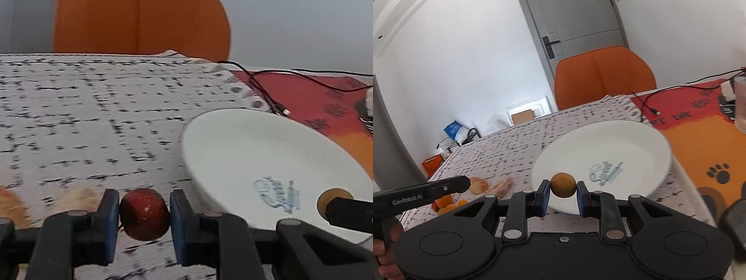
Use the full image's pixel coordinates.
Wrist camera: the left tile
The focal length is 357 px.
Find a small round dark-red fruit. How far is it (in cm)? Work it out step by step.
Position in the image: (144, 214)
Edges: (144, 188), (144, 241)
Span in pixels = 241 − 188 = 53 px
True span ≈ 2.1 cm
Depth = focal length × true span ÷ span in pixels = 357 × 2.1 ÷ 53 = 14.1 cm
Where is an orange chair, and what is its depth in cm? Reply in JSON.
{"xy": [141, 5], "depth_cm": 84.0}
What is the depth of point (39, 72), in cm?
45.9
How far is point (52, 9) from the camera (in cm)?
163.2
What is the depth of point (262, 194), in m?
0.314
